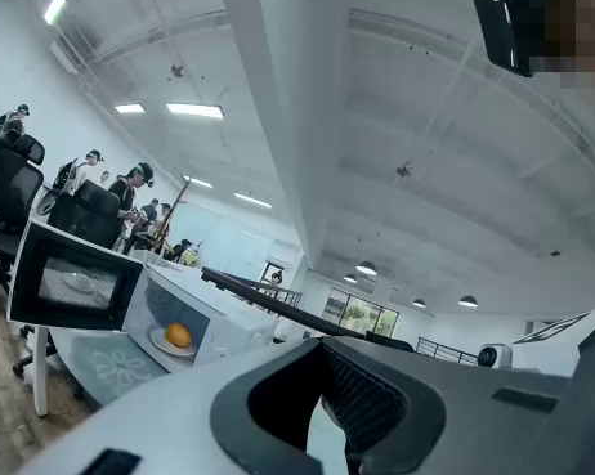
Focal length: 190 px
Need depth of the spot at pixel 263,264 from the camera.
211.4 inches
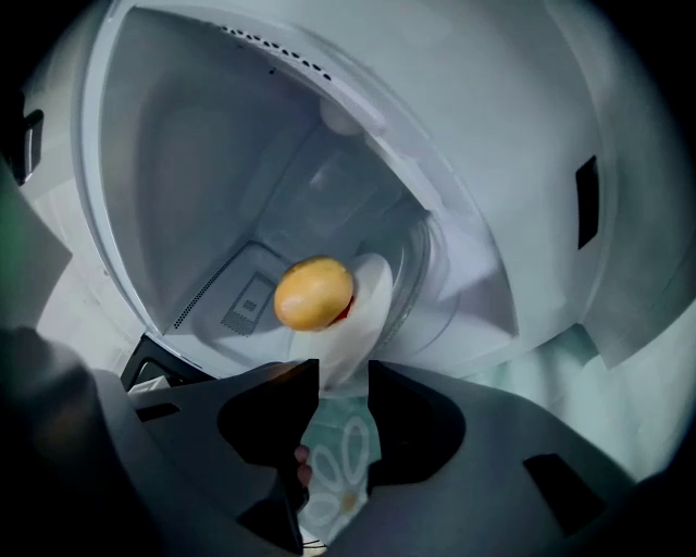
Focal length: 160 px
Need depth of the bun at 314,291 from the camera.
5.5 inches
